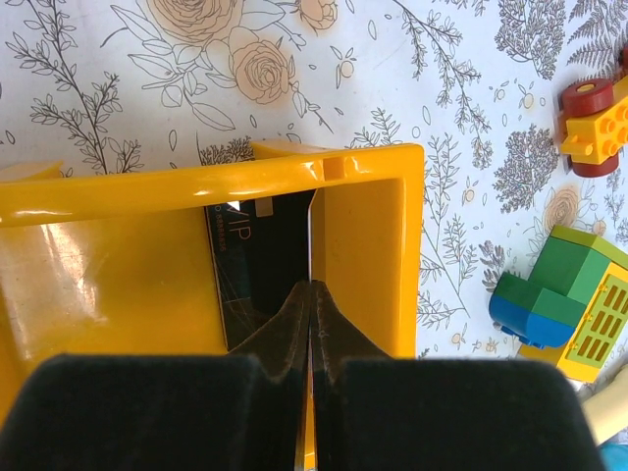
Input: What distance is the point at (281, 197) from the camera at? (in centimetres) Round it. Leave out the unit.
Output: 19
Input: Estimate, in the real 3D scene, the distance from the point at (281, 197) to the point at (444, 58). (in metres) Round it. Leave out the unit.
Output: 0.12
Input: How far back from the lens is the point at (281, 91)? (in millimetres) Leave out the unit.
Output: 181
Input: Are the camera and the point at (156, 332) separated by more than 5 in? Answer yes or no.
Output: yes
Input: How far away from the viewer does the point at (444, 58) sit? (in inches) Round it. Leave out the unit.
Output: 8
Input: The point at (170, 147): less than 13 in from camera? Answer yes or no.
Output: yes
